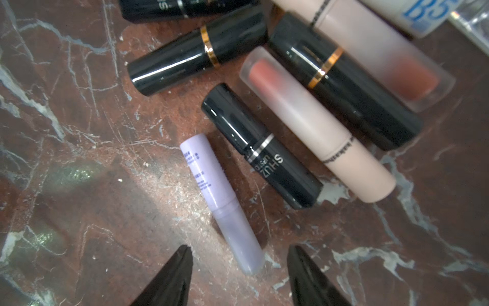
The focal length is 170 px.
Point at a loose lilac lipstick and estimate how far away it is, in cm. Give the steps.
Position in the image: (222, 201)
Edges: (190, 137), (257, 271)
Span in pixels = √((257 - 190)² + (271 - 137)²) = 150 px
Real span ≈ 8.2 cm
Depth = focal length × real span / span in pixels = 170 × 8.2 / 150 = 9.3 cm
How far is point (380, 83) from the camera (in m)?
0.080
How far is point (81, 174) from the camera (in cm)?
13.3
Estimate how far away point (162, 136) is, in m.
0.118
